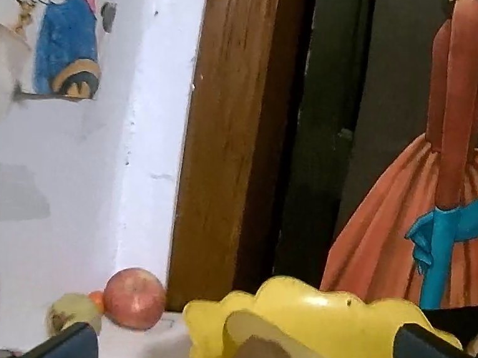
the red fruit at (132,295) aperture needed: 6.7 cm
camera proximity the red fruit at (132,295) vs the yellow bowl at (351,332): the yellow bowl
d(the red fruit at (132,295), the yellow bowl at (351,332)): 22.3 cm
